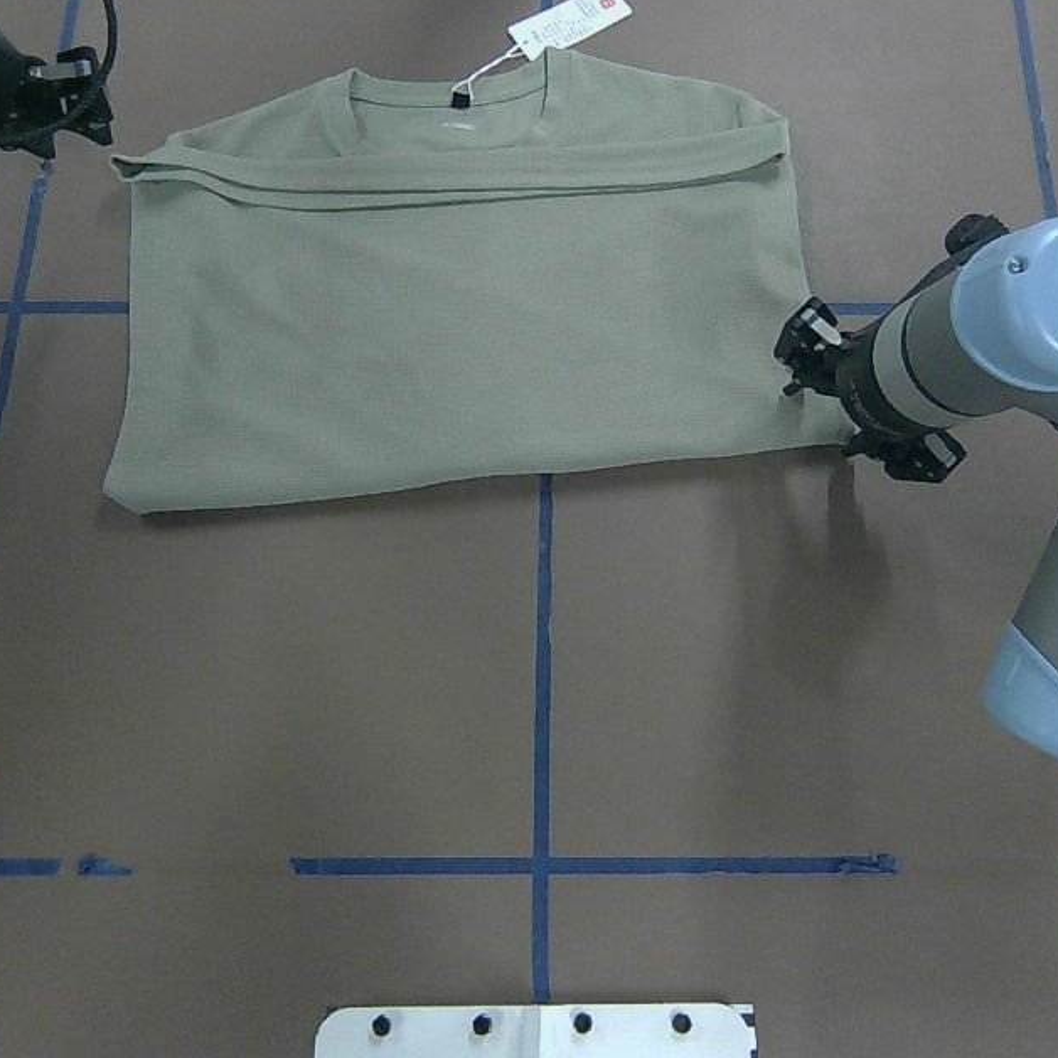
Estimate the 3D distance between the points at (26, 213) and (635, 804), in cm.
65.0
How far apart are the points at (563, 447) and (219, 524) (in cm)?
24.9
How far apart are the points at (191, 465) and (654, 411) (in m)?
0.329
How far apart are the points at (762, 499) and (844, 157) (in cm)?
30.1
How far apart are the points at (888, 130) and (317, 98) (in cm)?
46.5
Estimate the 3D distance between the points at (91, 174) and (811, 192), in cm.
57.1
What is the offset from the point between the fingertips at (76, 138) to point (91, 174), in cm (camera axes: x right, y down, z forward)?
-3.9, -0.4, 12.0
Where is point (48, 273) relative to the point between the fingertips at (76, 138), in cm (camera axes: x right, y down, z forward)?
-5.8, 8.0, 8.5
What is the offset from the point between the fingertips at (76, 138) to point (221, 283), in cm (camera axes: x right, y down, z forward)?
7.9, 9.0, 7.2
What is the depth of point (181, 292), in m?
0.886
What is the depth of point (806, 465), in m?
0.858
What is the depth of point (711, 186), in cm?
92.4
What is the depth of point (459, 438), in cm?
83.4
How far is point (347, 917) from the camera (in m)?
0.745
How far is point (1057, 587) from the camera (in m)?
0.568
